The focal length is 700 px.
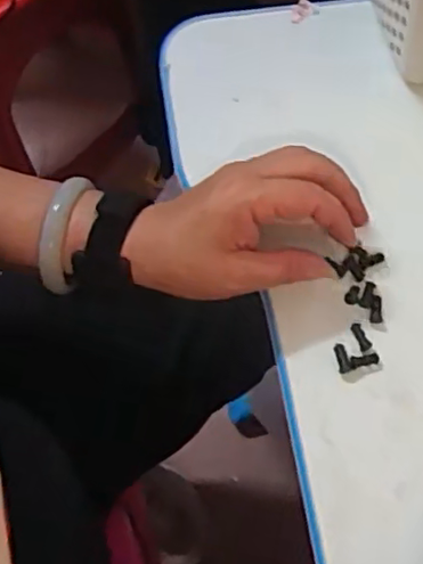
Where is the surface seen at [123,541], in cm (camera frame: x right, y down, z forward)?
(-6.4, 19.0, 56.0)

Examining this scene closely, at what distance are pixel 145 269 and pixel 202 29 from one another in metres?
0.210

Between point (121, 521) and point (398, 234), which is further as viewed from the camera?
point (121, 521)

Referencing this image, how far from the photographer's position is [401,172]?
45.8 cm

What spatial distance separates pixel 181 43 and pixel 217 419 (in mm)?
651

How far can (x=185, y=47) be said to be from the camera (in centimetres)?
50.5

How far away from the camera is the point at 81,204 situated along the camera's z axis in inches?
16.85

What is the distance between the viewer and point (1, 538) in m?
0.350

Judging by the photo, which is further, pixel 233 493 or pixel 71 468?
pixel 233 493

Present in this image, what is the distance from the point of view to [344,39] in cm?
50.0

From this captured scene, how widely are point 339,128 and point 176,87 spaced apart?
0.126 m

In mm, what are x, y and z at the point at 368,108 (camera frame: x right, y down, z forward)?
(110, -122, 477)

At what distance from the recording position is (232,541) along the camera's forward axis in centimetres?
98.9

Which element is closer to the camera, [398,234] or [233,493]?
[398,234]

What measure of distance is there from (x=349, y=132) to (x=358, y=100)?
2.8 cm

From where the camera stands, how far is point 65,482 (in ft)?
1.654

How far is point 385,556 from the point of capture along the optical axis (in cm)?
38.6

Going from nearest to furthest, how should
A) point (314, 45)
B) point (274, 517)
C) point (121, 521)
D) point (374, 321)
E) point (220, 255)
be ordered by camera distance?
point (220, 255)
point (374, 321)
point (314, 45)
point (121, 521)
point (274, 517)

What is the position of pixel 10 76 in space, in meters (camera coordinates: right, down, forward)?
(-0.259, -0.267, 0.904)

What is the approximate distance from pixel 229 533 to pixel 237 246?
2.302ft

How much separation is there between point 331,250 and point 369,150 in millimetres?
81

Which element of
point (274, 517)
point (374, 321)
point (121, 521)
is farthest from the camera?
point (274, 517)

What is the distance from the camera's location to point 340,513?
0.392 m
